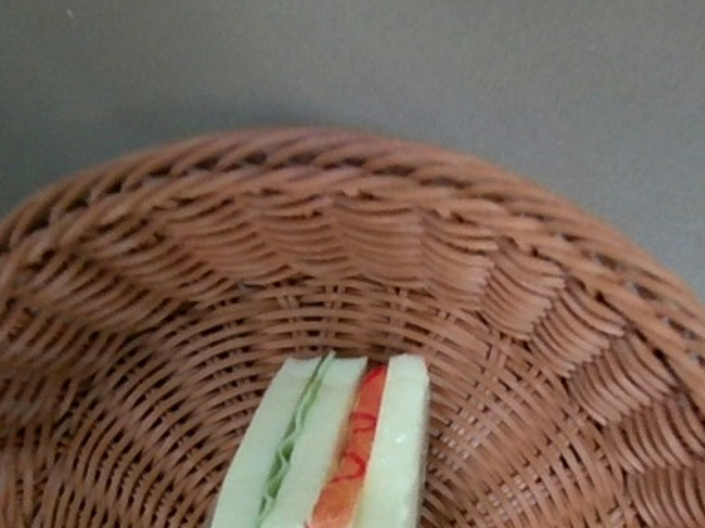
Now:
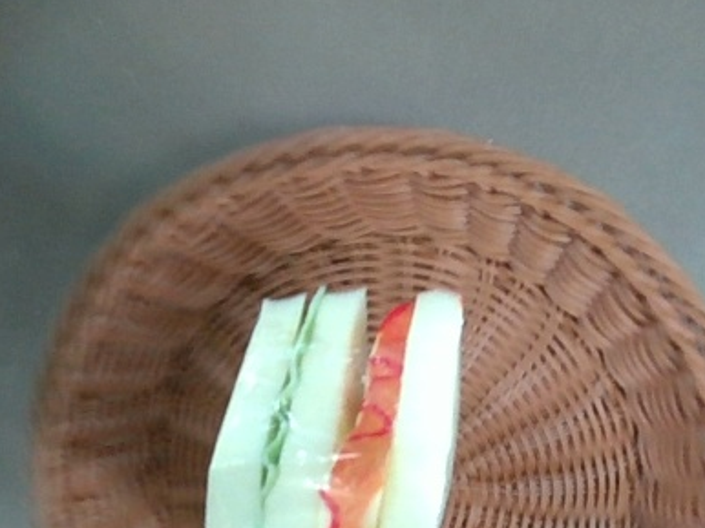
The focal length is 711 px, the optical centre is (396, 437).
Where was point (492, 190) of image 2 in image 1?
[532, 252]
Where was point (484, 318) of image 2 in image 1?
[486, 408]
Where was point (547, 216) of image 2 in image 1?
[599, 298]
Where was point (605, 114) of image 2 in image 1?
[676, 179]
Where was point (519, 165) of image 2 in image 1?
[576, 225]
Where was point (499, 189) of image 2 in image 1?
[542, 251]
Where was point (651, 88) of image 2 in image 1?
out of view
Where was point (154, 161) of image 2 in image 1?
[86, 134]
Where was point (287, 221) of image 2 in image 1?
[248, 244]
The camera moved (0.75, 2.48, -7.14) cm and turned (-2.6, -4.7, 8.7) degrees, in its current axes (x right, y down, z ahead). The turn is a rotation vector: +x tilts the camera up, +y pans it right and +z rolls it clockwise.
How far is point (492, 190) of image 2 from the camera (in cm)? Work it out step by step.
Match in image 1: (532, 252)
Lens distortion: small
With the camera's turn undone = (532, 252) rotated by (2.6, 4.7, -8.7) degrees = (562, 190)
Shift in x = 562 - 492 = 70 px
Pixels from centre = 562 - 396 = 166 px
Depth = (focal length * move right - pixels from centre * move ahead) / shift = (711 * 0.75 - 166 * (-7.14)) / 70 = (533.25 - (-1185.24)) / 70 = 1718.49 / 70 = 24.5 cm
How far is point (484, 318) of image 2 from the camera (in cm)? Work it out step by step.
Match in image 1: (486, 408)
Lens distortion: small
With the camera's turn undone = (486, 408) rotated by (2.6, 4.7, -8.7) degrees = (538, 357)
Shift in x = 538 - 484 = 54 px
Pixels from centre = 538 - 396 = 142 px
Depth = (focal length * move right - pixels from centre * move ahead) / shift = (711 * 0.75 - 142 * (-7.14)) / 54 = (533.25 - (-1013.88)) / 54 = 1547.13 / 54 = 28.7 cm
